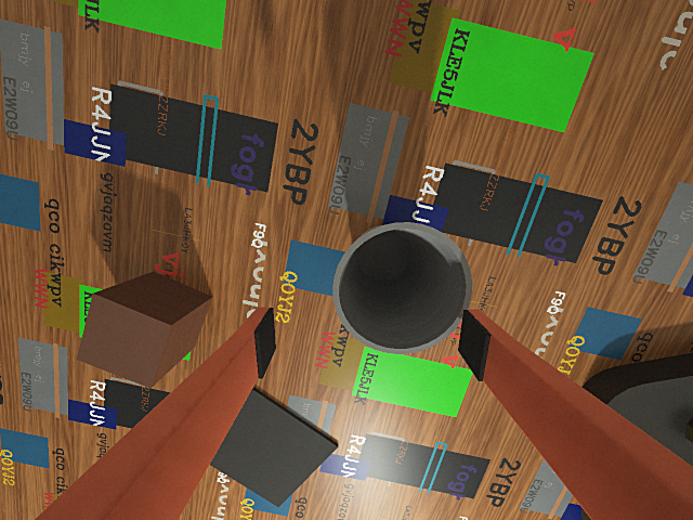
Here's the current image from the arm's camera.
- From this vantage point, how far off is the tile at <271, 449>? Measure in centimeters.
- ~26 centimeters
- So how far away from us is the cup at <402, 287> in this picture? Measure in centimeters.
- ~19 centimeters
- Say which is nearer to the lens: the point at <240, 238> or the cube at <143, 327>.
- The cube at <143, 327>
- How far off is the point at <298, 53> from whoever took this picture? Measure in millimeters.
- ~185 millimeters
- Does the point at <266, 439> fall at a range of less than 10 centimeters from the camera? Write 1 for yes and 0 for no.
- 0
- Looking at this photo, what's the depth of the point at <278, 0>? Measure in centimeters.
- ~18 centimeters
